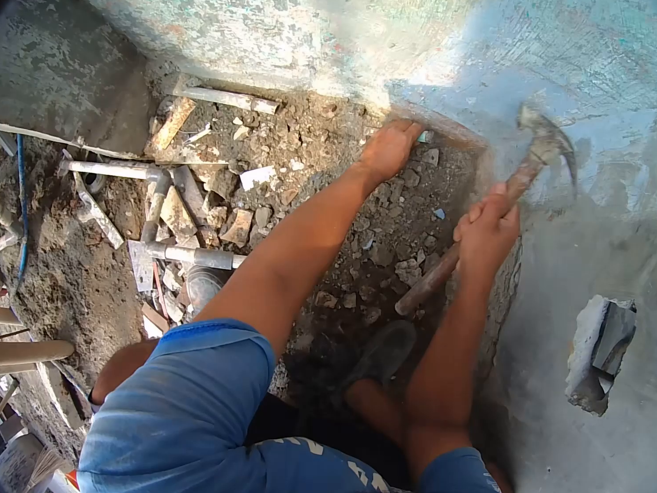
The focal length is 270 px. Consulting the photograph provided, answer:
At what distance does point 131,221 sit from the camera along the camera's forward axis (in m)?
0.576

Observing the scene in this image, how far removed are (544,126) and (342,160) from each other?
1.273 feet

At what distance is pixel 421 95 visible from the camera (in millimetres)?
371

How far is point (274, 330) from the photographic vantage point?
9.87 inches

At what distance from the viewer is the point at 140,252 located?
568 millimetres

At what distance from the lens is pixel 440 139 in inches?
20.03

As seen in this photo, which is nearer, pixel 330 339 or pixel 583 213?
pixel 583 213

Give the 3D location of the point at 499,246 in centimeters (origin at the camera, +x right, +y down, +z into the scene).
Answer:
(19.0, -0.1, 25.9)

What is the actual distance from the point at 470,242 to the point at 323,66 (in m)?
0.342

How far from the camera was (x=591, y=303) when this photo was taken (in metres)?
0.206

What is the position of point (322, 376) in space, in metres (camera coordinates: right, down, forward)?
(-0.015, 0.287, 0.551)

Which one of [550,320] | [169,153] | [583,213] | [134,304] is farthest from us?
[134,304]

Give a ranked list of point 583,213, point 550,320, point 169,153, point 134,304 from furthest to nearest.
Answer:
point 134,304 > point 169,153 > point 550,320 > point 583,213

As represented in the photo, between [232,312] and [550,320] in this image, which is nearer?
[232,312]

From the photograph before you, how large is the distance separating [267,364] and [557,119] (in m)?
0.462

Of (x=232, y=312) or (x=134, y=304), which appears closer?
(x=232, y=312)

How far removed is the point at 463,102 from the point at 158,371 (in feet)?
1.595

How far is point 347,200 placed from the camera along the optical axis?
351 mm

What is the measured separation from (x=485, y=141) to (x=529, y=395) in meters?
0.455

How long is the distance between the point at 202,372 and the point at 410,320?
0.523 meters

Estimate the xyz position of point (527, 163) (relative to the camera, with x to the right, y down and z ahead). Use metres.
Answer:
(0.222, -0.095, 0.234)

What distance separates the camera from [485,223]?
0.264 metres

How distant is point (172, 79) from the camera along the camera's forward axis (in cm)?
44.5
